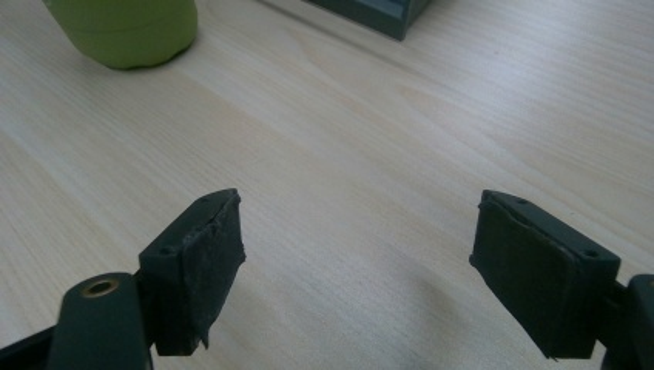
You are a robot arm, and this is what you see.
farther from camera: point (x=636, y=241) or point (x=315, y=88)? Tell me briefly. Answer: Between point (x=636, y=241) and point (x=315, y=88), the greater distance from the camera belongs to point (x=315, y=88).
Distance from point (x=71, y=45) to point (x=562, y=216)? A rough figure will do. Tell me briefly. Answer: The distance separating point (x=562, y=216) and point (x=71, y=45) is roughly 28 cm.
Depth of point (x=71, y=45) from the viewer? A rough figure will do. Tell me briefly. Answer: Point (x=71, y=45) lies at roughly 20 cm from the camera.
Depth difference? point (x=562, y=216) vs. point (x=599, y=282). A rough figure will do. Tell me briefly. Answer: Subtracting the depth of point (x=599, y=282) from that of point (x=562, y=216) gives 8 cm.
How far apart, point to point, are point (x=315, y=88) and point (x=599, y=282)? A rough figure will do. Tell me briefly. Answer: The distance from point (x=315, y=88) to point (x=599, y=282) is 15 cm.
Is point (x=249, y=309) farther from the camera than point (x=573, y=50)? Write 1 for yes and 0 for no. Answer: 0
